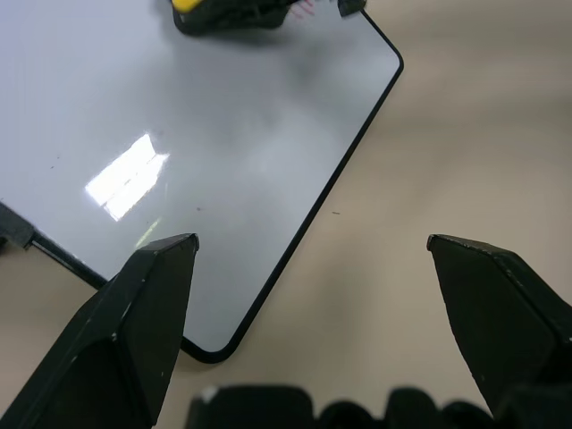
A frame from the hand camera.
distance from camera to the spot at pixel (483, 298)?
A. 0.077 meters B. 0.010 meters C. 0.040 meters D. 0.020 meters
A
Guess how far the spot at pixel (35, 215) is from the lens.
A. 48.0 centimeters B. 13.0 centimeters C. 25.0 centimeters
B
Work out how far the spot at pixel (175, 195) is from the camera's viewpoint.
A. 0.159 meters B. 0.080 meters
A
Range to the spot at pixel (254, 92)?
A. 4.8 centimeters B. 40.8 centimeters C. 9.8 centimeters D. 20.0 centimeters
D
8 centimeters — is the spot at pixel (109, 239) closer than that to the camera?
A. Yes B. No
B
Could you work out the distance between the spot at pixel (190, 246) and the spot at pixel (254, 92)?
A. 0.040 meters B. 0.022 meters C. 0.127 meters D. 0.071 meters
C
